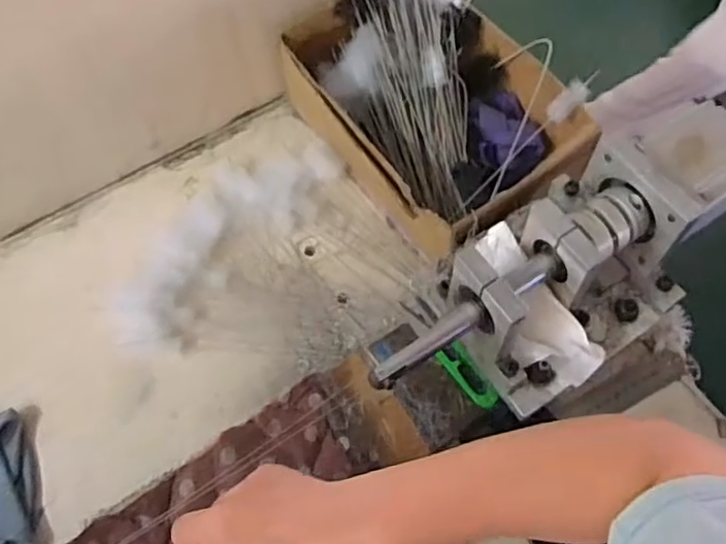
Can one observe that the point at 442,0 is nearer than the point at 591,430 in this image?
No

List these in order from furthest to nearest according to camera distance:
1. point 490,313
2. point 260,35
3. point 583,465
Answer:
point 260,35
point 490,313
point 583,465

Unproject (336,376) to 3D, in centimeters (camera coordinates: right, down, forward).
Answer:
(-2.1, 8.4, 52.7)

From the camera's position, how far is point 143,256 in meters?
0.629

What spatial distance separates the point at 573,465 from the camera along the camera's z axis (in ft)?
1.217

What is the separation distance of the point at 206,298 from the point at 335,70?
26.7 centimetres

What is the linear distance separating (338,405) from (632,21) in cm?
190.9

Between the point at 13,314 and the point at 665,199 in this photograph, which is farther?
the point at 13,314

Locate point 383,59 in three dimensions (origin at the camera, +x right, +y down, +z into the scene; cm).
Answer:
(2.0, -20.6, 63.9)

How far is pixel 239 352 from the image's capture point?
0.606 m

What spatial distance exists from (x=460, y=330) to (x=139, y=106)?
0.399 meters

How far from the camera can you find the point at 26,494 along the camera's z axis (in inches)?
21.63

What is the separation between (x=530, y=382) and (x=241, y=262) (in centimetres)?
29.7

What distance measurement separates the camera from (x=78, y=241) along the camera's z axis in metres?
0.651

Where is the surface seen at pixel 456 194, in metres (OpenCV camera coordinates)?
(0.089, -0.074, 0.622)

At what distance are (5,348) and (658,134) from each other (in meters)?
0.587

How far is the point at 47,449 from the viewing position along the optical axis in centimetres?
56.7

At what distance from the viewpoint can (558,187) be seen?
0.558 meters

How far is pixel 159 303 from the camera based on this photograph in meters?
0.613

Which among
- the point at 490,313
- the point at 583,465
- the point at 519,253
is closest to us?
the point at 583,465

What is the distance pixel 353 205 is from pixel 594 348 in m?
0.293

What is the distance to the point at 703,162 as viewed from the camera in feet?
1.529

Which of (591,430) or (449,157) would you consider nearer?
(591,430)
